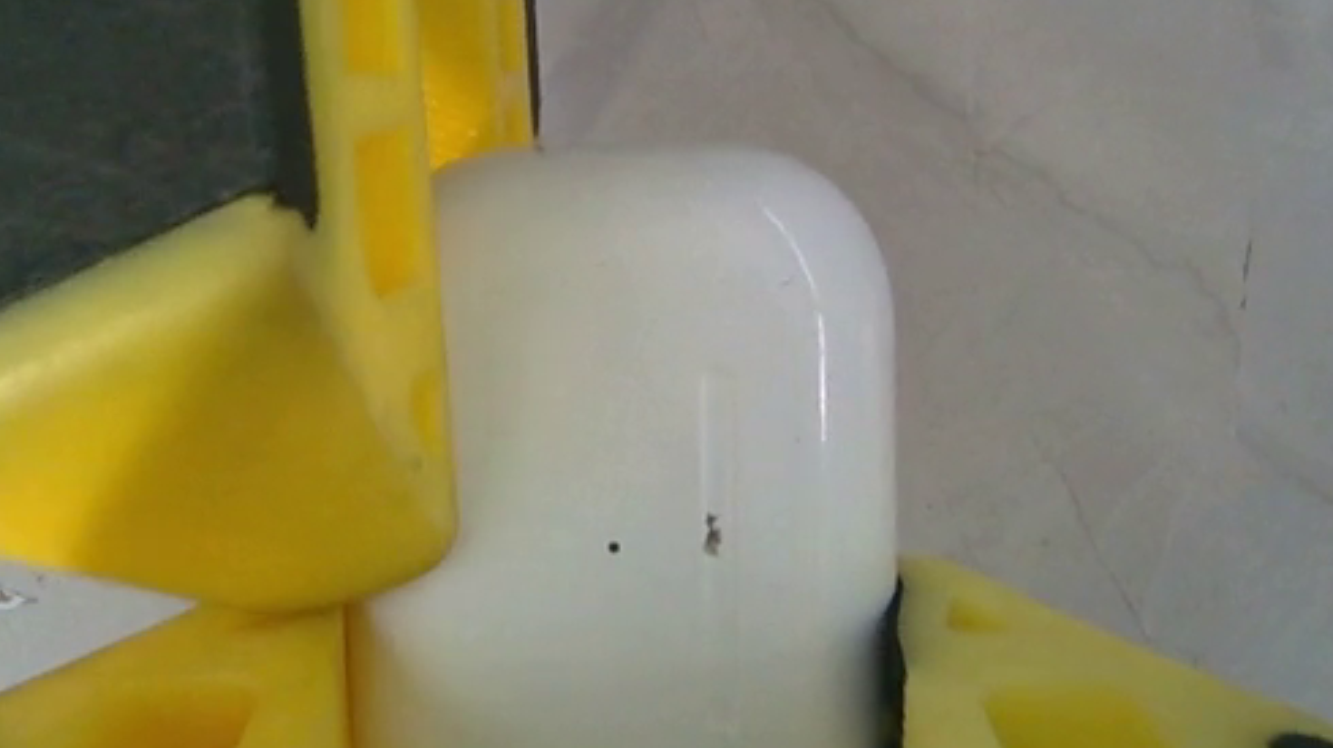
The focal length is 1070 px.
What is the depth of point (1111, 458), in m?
0.235
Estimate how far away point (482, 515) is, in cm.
7.7
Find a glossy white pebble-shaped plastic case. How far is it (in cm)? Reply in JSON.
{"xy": [624, 684], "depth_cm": 7.7}
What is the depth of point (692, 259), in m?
0.080
